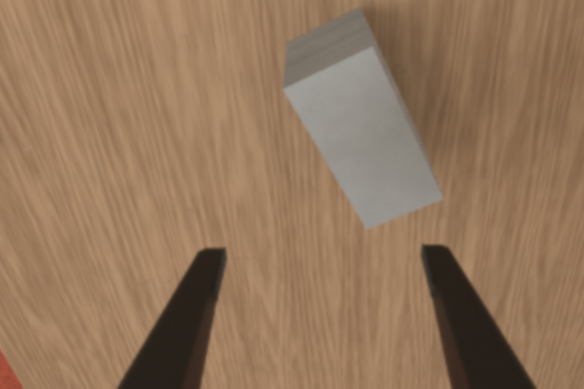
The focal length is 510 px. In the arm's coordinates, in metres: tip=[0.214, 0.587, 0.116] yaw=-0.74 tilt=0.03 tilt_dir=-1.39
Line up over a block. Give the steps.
Block: pixel (359, 119)
Where the gripper would land: (318, 126)
Offset right in the picture ≈ 0.016 m
Offset up in the picture ≈ 0.002 m
Picture right, in the arm's axes = (cos(yaw), sin(yaw)) = (cos(-0.74), sin(-0.74)) = (0.738, -0.674)
Picture up, in the arm's axes = (-sin(yaw), cos(yaw)) = (0.674, 0.738)
Move = offset right × picture right + offset up × picture up = 0.016 × (0.738, -0.674) + 0.002 × (0.674, 0.738) = (0.013, -0.009) m
New position = tip + move = (0.214, 0.587) + (0.013, -0.009) = (0.227, 0.578) m
Distance to move = √(0.013² + (-0.009)²) = 0.016 m
Lined up to begin with (within 0.02 m)? 0.016 < 0.02, so yes
